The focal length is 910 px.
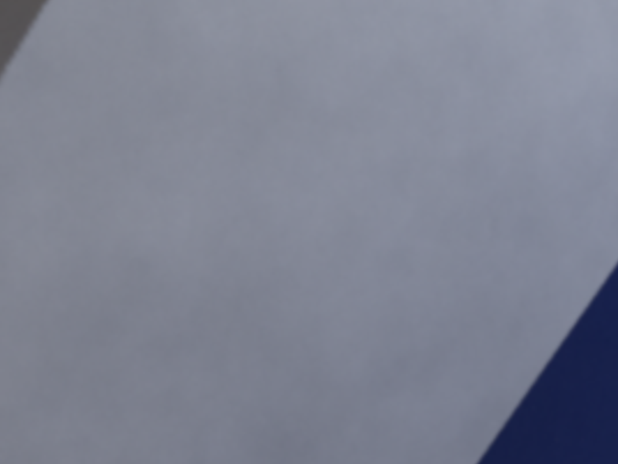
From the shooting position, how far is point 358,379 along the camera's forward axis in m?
0.40

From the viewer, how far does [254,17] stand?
1.121 ft

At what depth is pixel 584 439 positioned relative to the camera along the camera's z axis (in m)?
0.51

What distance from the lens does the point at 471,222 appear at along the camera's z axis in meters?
0.41

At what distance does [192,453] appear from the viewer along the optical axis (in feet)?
1.19

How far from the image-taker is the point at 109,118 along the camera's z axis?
1.057 ft
